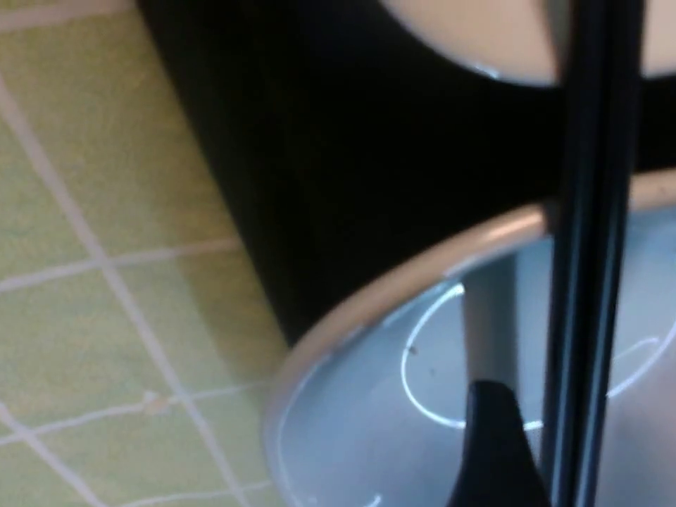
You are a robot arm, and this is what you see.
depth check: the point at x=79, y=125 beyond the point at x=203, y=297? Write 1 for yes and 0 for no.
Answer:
0
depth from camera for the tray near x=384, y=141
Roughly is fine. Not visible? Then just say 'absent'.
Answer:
Its depth is about 115 mm.
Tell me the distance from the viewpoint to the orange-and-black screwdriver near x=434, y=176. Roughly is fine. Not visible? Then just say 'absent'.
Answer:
absent
